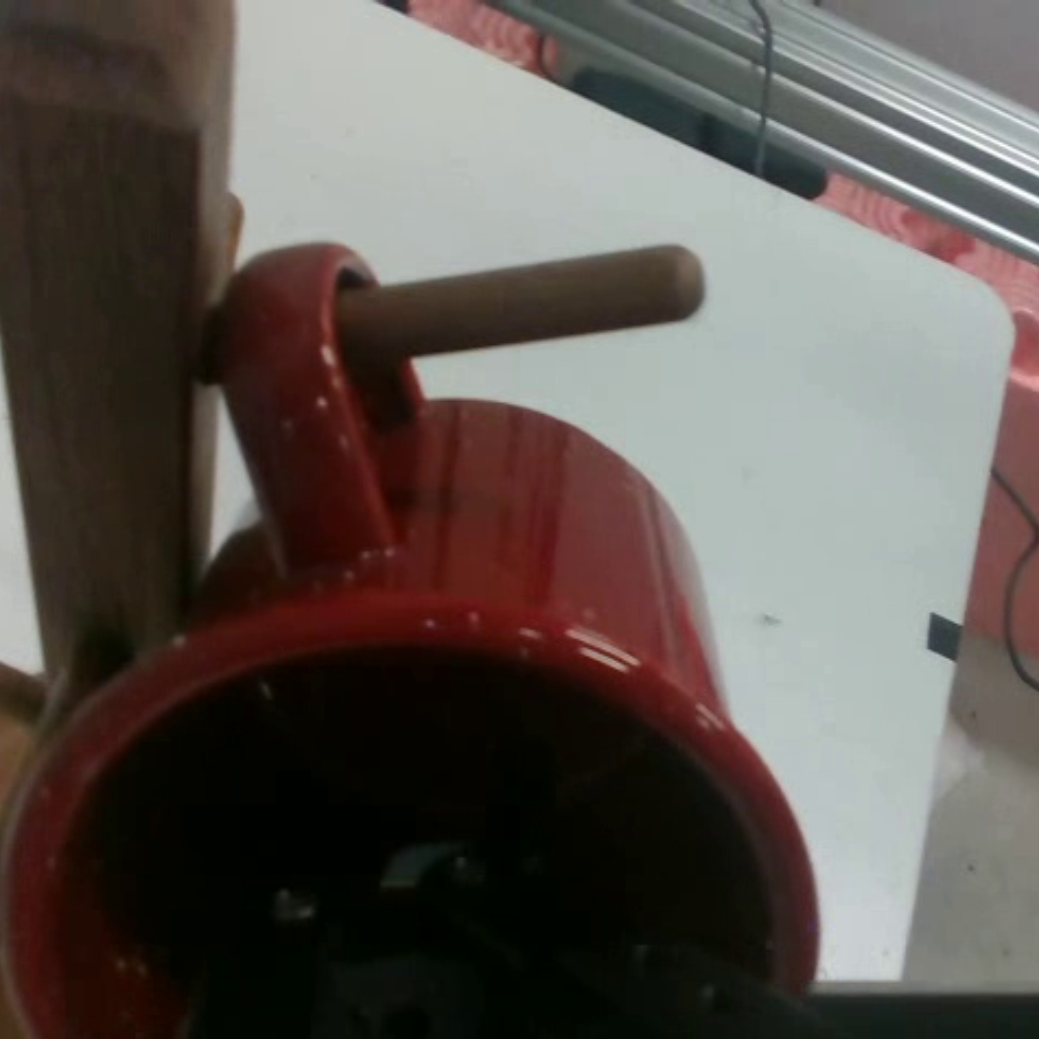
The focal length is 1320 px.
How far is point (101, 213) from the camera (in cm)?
13.9
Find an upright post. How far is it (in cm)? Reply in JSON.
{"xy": [88, 329], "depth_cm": 15.1}
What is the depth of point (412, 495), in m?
0.169
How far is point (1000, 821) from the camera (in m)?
1.097
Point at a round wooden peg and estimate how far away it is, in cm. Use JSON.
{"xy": [515, 302], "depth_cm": 15.4}
